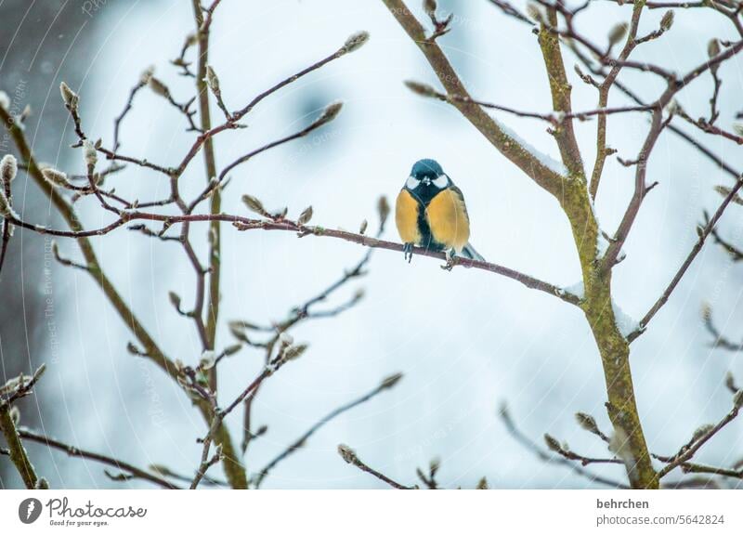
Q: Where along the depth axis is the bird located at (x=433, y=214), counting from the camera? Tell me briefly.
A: Looks like 894 millimetres.
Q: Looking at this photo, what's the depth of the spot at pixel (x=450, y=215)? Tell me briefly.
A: Roughly 898 millimetres from the viewpoint.
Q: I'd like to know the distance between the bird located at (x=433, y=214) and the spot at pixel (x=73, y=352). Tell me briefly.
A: ~341 millimetres
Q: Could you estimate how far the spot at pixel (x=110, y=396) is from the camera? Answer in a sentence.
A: Its depth is about 950 millimetres.
